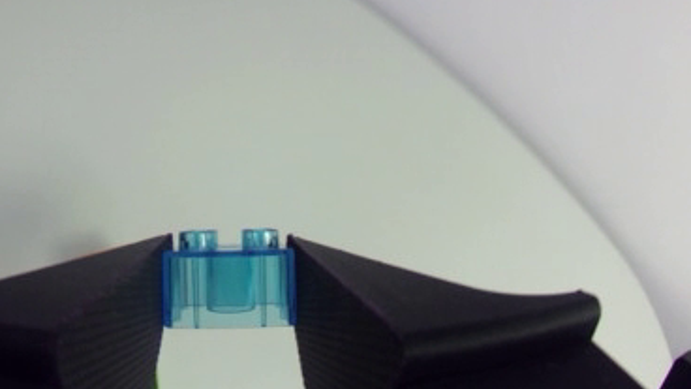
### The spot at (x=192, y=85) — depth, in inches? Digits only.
13.0

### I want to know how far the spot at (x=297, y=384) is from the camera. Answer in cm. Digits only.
25.4

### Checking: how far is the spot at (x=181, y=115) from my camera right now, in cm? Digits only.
30.9

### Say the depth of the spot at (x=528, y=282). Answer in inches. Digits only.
16.2

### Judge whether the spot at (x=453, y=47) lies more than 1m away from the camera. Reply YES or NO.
NO

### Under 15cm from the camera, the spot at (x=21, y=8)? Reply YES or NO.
NO

